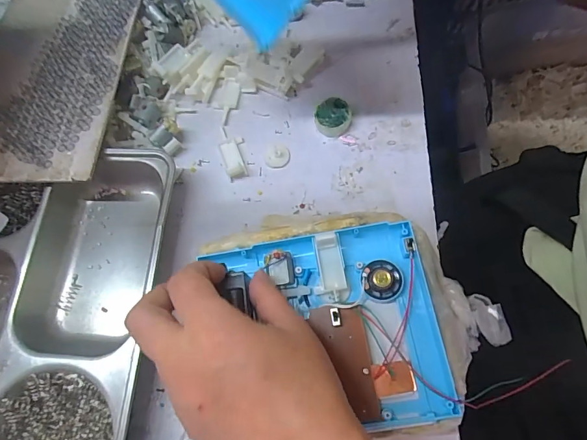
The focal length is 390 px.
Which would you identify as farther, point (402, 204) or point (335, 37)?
point (335, 37)

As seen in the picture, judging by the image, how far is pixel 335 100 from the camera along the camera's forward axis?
0.361 metres

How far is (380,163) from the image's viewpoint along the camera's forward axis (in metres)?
0.356

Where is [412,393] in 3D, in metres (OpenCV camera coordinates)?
(0.078, 0.115, 0.261)

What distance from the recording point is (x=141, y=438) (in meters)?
0.294

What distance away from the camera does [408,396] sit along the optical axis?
0.855 feet

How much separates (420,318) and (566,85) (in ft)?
2.889

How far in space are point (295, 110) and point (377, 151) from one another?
3.51 inches

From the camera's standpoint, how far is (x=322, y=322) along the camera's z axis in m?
0.275

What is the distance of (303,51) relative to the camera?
1.278ft

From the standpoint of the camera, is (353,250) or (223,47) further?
(223,47)

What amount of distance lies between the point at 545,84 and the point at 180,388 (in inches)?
40.14

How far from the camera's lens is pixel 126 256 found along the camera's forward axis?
0.344 metres

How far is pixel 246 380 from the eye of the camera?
185 mm

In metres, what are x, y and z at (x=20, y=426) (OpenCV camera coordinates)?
(-0.194, 0.147, 0.280)

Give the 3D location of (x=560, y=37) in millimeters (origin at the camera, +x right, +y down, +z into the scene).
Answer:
(539, -368, 795)

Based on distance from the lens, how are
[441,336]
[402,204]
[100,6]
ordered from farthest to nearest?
[100,6], [402,204], [441,336]

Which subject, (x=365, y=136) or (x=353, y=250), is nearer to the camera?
(x=353, y=250)

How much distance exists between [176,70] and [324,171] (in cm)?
17.5

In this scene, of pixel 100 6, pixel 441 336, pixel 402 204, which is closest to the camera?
pixel 441 336

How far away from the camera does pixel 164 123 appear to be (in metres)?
0.354

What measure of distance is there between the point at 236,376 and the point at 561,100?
1.003 meters

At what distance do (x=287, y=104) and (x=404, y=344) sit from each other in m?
0.242
